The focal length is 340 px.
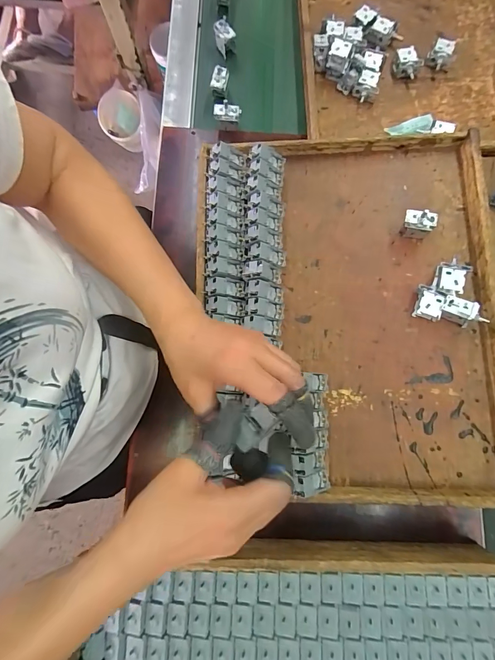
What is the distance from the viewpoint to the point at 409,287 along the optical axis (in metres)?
0.455

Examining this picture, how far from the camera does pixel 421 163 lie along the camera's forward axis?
1.563 ft

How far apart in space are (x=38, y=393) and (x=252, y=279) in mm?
274

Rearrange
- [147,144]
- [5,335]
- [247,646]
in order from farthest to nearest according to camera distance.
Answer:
[147,144] > [247,646] > [5,335]

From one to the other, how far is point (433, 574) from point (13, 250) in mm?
500

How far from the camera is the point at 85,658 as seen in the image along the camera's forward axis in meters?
0.385

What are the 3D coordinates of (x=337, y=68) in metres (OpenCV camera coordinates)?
(0.152, -0.430, 0.539)

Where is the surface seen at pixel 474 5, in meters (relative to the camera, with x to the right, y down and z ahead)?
(0.394, -0.557, 0.545)

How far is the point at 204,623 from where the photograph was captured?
37.9 centimetres

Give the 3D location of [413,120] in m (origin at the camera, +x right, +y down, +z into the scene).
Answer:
(0.275, -0.342, 0.526)

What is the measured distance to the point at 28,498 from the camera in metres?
0.249

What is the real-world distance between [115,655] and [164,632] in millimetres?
57

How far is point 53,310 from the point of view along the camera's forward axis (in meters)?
0.241

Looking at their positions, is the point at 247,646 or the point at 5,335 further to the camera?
the point at 247,646

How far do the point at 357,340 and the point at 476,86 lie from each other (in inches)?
18.95

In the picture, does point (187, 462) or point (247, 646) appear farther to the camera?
point (247, 646)

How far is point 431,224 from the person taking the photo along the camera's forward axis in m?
0.426

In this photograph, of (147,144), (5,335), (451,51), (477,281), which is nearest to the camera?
(5,335)

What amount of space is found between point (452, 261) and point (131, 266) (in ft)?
1.322

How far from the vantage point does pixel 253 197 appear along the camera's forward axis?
0.458 metres

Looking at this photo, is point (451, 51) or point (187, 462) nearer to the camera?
point (187, 462)

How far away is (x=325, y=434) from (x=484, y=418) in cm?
20.4

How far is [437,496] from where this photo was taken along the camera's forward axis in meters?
0.386
